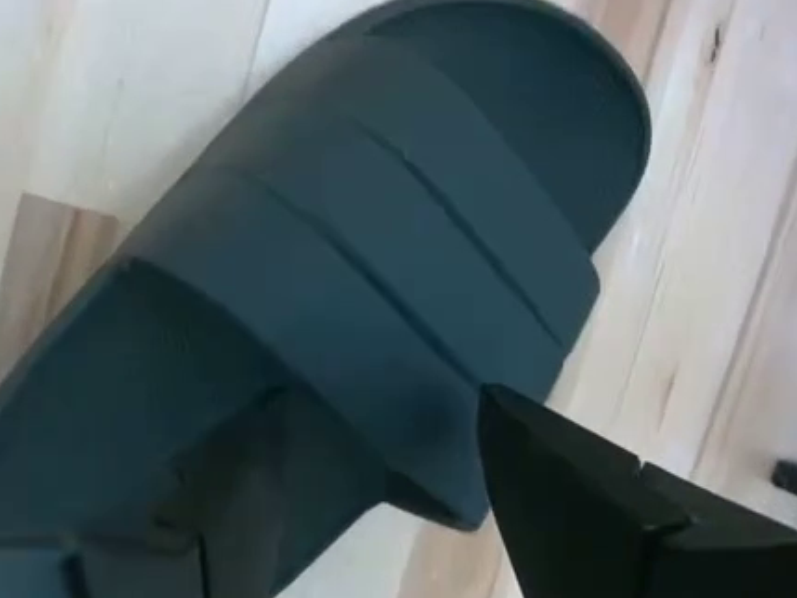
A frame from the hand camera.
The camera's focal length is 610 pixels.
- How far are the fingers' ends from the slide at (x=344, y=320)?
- 1.7 cm
